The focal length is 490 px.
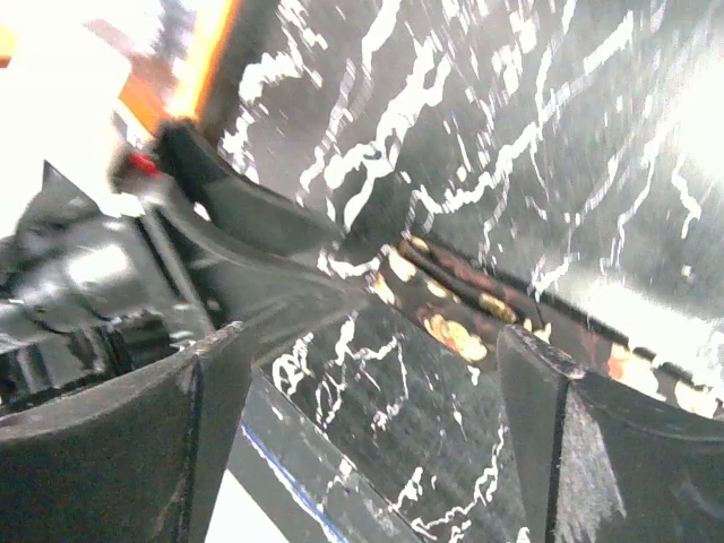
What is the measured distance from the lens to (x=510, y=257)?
26.4 cm

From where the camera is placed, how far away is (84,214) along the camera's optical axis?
225 mm

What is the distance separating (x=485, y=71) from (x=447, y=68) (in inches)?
0.95

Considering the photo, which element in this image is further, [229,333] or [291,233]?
[291,233]

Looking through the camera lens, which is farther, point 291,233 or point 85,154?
point 291,233

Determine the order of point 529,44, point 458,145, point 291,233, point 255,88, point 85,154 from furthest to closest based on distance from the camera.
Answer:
point 255,88, point 291,233, point 458,145, point 529,44, point 85,154

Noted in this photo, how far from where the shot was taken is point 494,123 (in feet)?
0.85

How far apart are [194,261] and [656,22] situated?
230 millimetres

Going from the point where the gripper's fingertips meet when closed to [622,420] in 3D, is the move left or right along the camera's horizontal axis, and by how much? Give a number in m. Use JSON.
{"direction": "right", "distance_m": 0.037}

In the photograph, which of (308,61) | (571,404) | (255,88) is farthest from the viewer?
(255,88)

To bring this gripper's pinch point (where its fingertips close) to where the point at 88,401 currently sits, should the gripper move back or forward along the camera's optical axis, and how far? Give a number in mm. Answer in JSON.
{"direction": "back", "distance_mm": 59}

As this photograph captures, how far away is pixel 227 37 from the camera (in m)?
0.38

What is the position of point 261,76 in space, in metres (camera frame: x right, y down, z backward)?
(-0.073, -0.144, -0.368)

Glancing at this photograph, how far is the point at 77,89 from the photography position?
203mm

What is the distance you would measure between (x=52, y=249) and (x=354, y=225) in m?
0.17

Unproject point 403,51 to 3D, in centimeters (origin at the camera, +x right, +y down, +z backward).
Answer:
(2.5, -13.0, -28.9)

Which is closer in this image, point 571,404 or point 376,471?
point 571,404

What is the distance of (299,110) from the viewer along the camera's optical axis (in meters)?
0.35

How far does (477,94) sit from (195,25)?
240 millimetres

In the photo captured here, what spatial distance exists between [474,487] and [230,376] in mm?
222

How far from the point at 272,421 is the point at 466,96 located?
30.5cm

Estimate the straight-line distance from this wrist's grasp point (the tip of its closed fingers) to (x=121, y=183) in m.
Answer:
0.13

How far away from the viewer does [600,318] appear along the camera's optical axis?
0.24 meters

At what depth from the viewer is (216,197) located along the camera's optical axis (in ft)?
0.96

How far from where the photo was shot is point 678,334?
21.7cm

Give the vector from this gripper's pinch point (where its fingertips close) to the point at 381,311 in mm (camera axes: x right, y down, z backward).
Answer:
(10, 8, -178)

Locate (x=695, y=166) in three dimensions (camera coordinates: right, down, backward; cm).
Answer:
(14.6, -4.6, -20.4)
